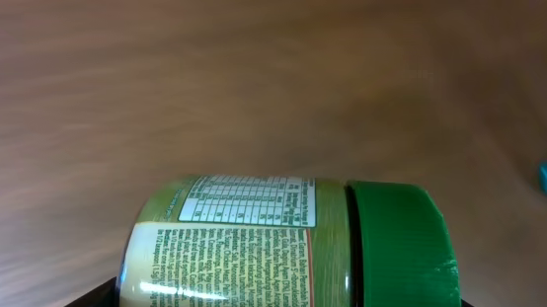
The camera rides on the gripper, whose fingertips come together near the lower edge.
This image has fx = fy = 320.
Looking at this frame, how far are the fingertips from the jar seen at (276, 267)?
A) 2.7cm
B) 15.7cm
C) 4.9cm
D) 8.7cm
A
